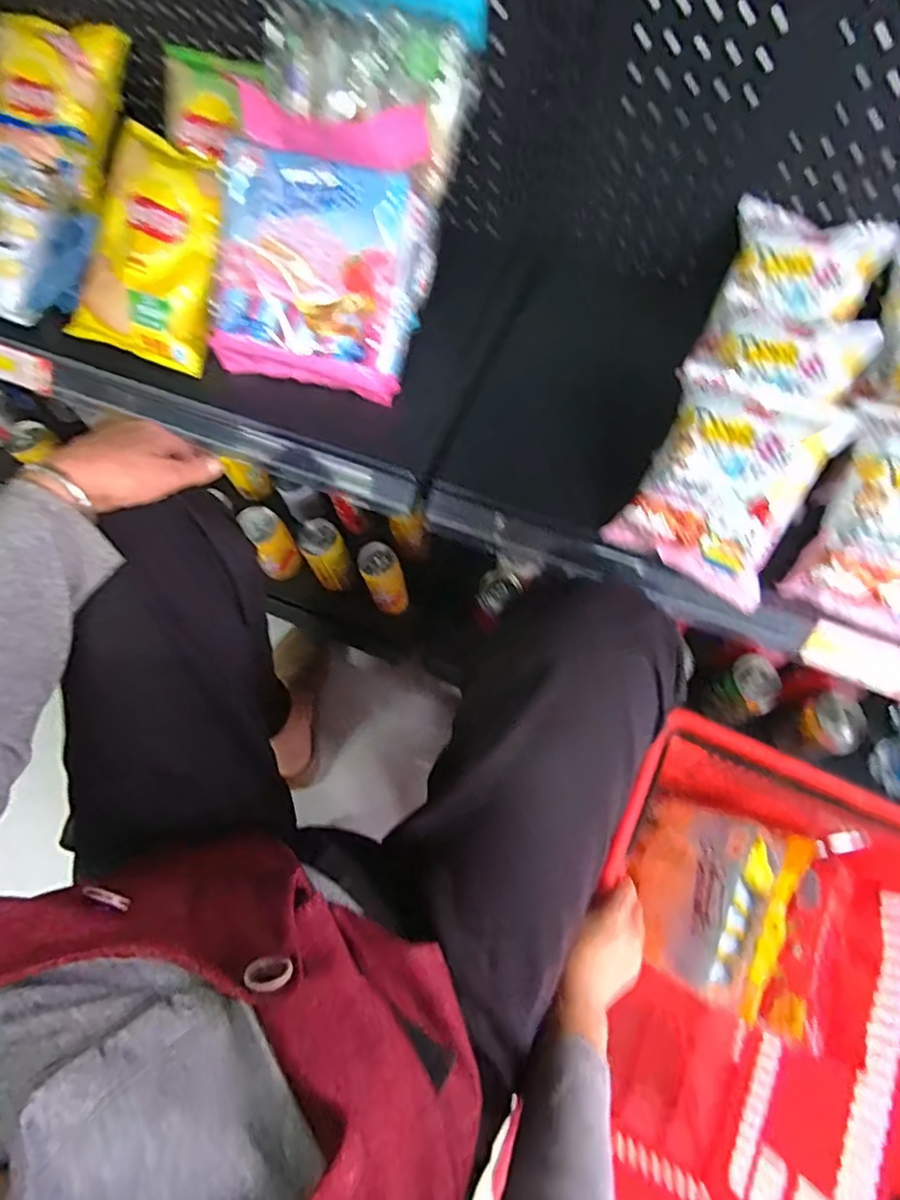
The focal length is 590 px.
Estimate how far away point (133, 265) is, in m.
0.607
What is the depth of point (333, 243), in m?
0.547
